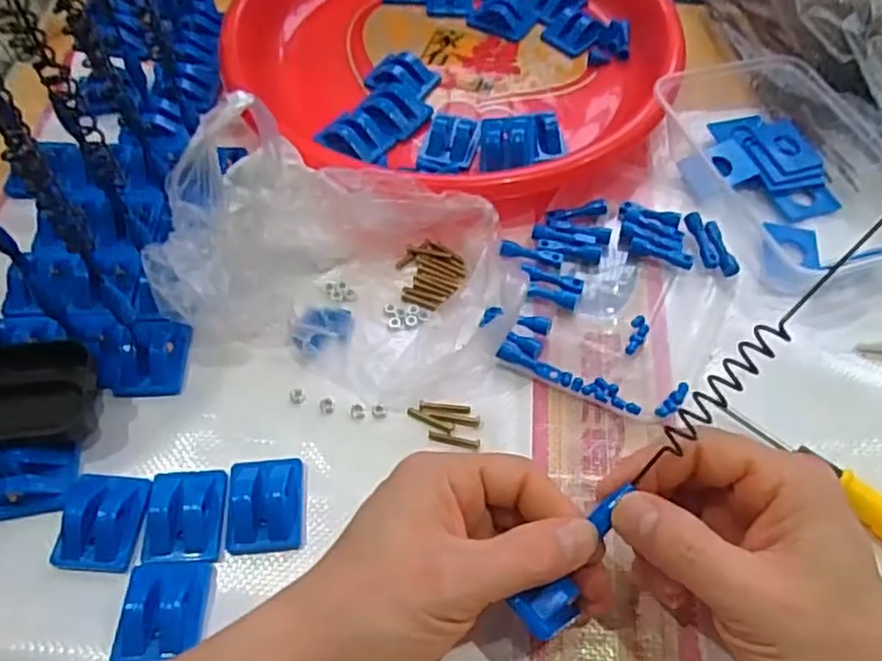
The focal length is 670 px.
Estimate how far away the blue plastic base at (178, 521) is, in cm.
31.3
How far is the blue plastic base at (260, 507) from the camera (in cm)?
31.7
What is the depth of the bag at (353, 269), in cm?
35.1
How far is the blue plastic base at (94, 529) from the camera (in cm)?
30.9
